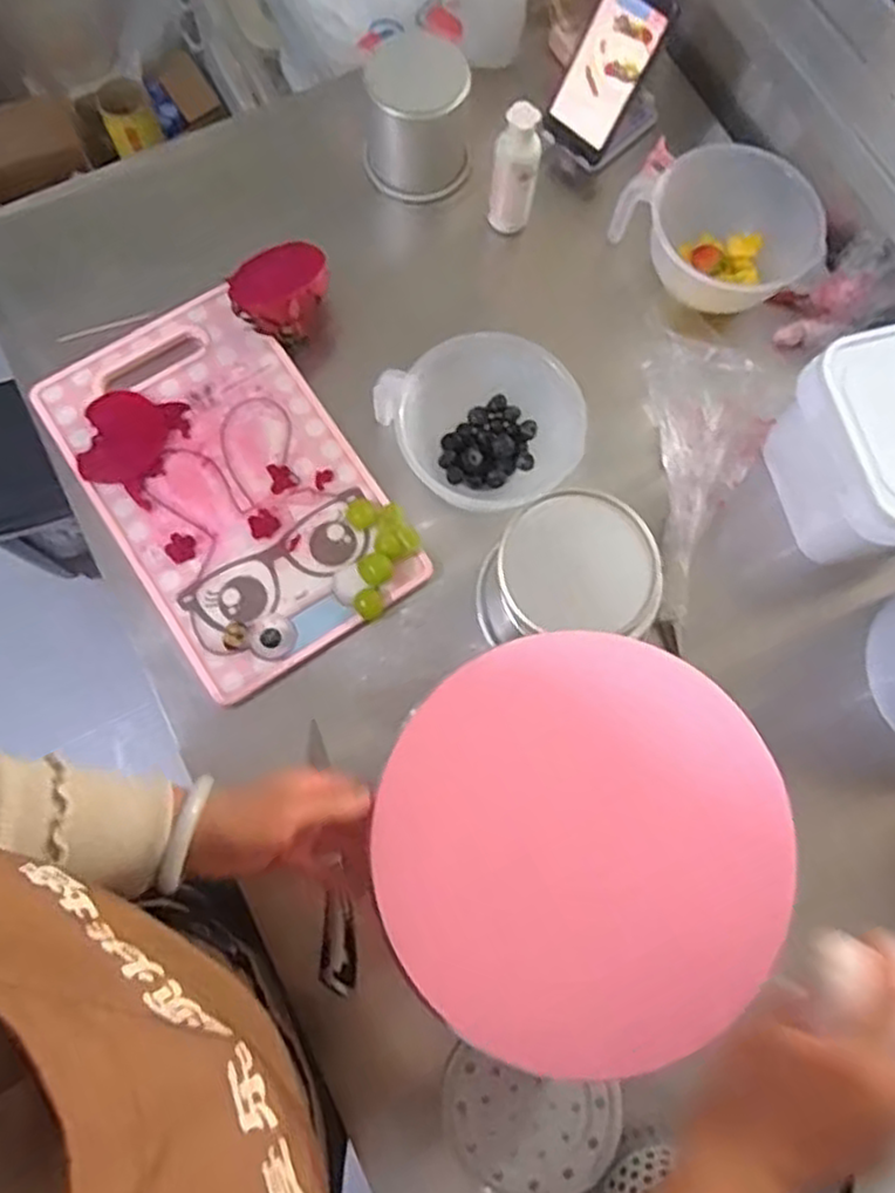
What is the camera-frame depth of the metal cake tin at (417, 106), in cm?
77.7
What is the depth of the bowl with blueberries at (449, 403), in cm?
70.0
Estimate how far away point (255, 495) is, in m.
0.72
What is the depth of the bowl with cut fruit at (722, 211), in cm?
75.1
